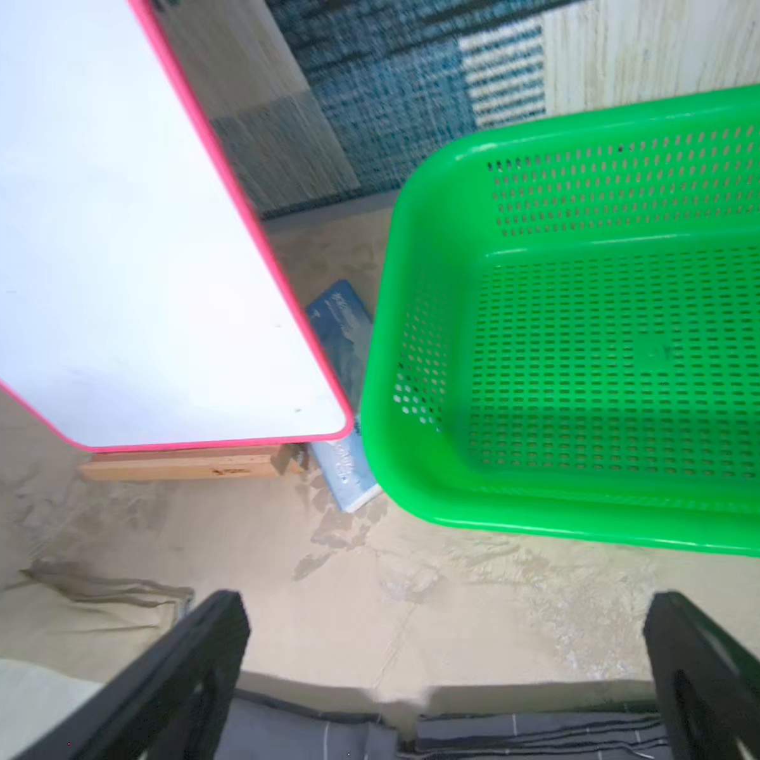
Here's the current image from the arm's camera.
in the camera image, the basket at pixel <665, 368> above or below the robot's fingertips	above
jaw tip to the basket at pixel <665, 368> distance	28.9 cm
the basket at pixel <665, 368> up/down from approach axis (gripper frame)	down: 5.2 cm
